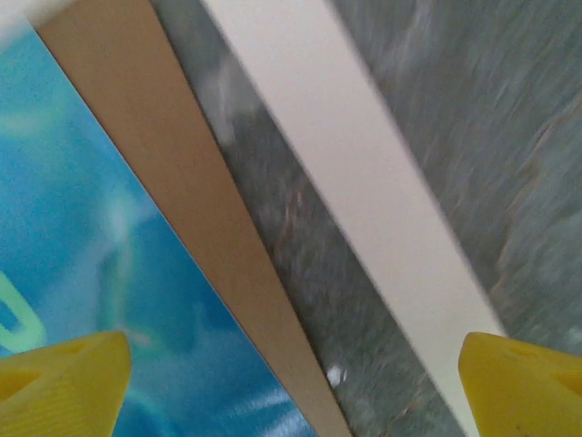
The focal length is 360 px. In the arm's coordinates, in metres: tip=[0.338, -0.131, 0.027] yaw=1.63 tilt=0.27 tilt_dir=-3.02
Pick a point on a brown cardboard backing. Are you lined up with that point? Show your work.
Brown cardboard backing: pixel (110, 45)
Spot straight below the gripper: (296, 332)
Offset right in the image ≈ -0.046 m
Offset up in the image ≈ 0.076 m
Image right, in the arm's axes = (cos(yaw), sin(yaw)) = (cos(1.63), sin(1.63)) = (-0.059, 0.998)
Image up, in the arm's axes = (-sin(yaw), cos(yaw)) = (-0.998, -0.059)
Move = offset right * image right + offset up * image up = -0.046 * (-0.059, 0.998) + 0.076 * (-0.998, -0.059) = (-0.073, -0.050) m
Goal = tip + move = (0.338, -0.131) + (-0.073, -0.050) = (0.265, -0.181) m
Distance to move = sqrt((-0.073)^2 + (-0.050)^2) = 0.088 m
Lined up (within 0.02 m)? 0.088 >= 0.02, so no
